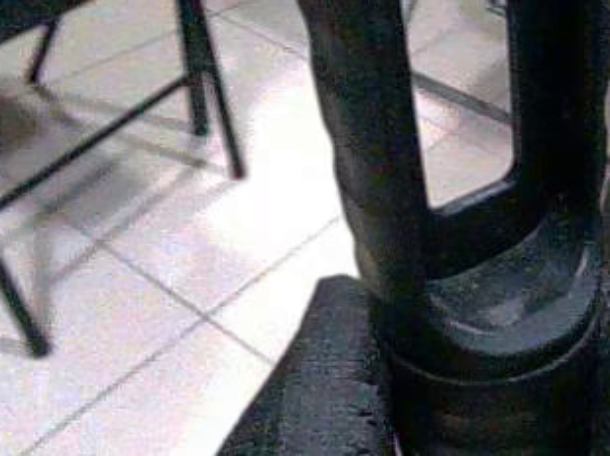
In the real scene, pixel (583, 122) and pixel (18, 399) are separated by 89.6 cm, point to point.
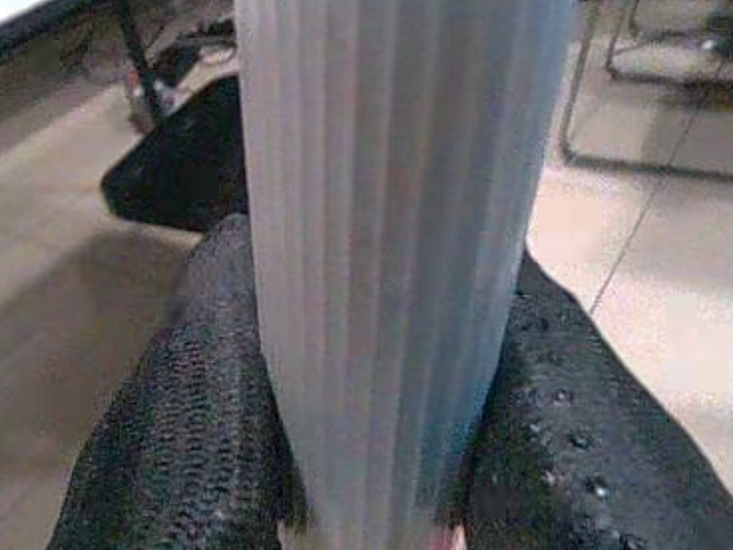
In the real scene, pixel (359, 547) and pixel (425, 471) are separated by 1.3 cm, point to point.
